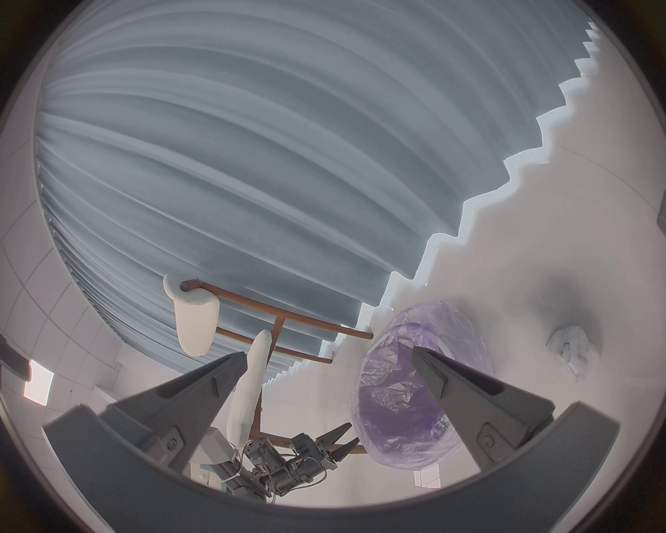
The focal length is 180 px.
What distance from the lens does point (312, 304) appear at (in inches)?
29.29

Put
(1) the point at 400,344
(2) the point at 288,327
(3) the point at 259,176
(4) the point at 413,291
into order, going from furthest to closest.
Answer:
1. (2) the point at 288,327
2. (4) the point at 413,291
3. (3) the point at 259,176
4. (1) the point at 400,344

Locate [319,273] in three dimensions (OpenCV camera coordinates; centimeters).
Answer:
(-4.4, 2.6, 62.3)

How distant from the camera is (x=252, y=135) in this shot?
1.283 feet

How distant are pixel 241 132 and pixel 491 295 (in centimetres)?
77.4

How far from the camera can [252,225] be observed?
1.766 ft

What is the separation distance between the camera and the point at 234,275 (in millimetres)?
639

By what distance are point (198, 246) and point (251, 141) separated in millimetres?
435

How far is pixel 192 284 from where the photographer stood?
16.96 inches

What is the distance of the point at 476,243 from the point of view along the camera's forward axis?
0.441 m

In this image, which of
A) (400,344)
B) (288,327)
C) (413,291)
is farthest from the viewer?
(288,327)

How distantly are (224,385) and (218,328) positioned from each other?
0.802m

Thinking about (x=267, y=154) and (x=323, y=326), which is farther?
(x=323, y=326)

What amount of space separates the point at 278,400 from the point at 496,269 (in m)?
1.746

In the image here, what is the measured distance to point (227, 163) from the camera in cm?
37.9

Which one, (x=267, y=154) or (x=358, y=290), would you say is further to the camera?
(x=358, y=290)

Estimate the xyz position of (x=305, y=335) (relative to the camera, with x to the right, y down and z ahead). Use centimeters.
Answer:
(-14.6, 38.3, 95.4)

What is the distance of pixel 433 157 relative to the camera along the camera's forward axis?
409 millimetres

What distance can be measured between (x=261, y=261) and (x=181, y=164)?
1.397 feet

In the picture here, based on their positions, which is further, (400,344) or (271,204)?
(271,204)

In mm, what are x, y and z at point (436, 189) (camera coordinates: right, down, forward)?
(302, -220, 447)

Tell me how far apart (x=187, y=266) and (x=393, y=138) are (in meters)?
0.881

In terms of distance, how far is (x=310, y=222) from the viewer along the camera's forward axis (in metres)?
0.479
